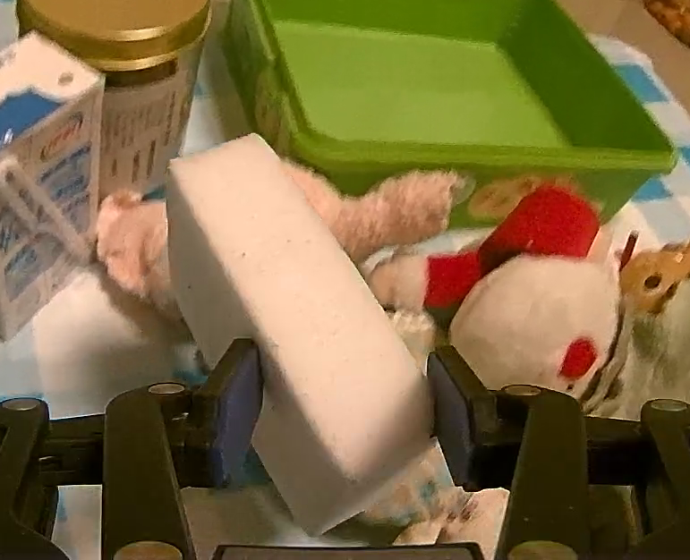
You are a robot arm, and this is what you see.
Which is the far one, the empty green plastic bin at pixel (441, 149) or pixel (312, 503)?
My answer is the empty green plastic bin at pixel (441, 149).
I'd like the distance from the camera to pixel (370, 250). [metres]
About 0.281 metres from the camera.
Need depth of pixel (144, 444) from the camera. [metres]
It's 0.090 metres away.
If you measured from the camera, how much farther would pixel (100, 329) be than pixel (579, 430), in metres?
Roughly 0.184 metres.
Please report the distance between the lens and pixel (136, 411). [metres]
Pixel (136, 411) sits about 0.099 metres away.
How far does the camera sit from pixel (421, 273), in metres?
The depth is 0.278 metres.
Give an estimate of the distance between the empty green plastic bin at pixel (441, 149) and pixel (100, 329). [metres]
approx 0.174 metres
